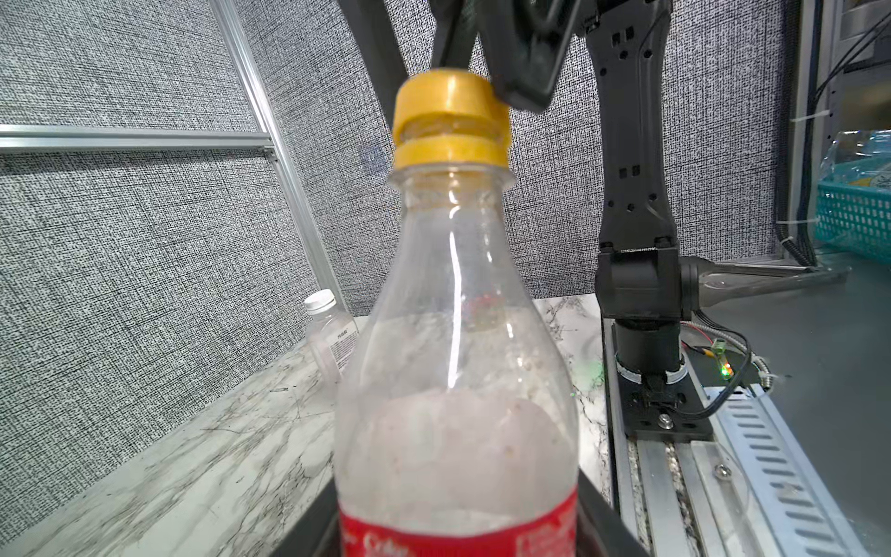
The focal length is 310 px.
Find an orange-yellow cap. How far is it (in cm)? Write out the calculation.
Pixel: (448, 103)
Endpoints: (393, 119), (509, 118)
Size in pixels = sqrt((509 - 393)**2 + (119 - 118)**2) = 116 px
True size ~ 2.6 cm
Depth = focal length * true size / size in pixels = 310 * 2.6 / 116 = 6.9 cm
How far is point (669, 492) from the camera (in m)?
0.24
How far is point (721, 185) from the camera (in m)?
0.52
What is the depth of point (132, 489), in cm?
42.2
